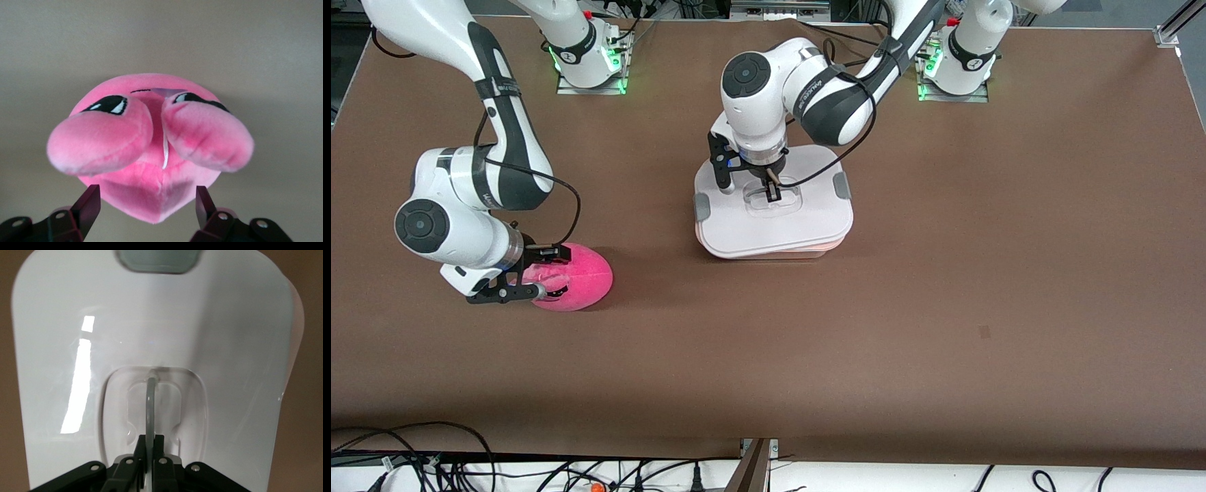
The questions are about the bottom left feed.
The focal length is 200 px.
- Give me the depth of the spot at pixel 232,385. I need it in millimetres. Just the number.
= 232
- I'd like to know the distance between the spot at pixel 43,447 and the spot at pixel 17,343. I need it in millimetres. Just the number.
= 125
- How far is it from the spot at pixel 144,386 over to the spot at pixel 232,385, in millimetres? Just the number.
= 104
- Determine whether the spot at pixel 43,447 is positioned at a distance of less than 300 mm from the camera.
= yes
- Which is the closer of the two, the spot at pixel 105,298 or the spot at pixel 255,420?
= spot at pixel 105,298
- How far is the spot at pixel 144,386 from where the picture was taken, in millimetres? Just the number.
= 222
